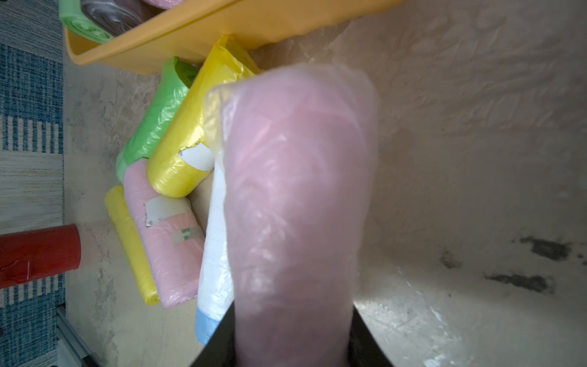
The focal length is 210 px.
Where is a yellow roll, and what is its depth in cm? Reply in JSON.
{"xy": [119, 214], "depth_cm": 23.1}
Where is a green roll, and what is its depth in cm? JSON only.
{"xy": [180, 73], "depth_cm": 17.9}
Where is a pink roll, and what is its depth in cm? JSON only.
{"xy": [170, 231], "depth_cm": 18.5}
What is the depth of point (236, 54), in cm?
13.6
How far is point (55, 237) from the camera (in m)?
0.407
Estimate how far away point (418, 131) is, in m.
0.120
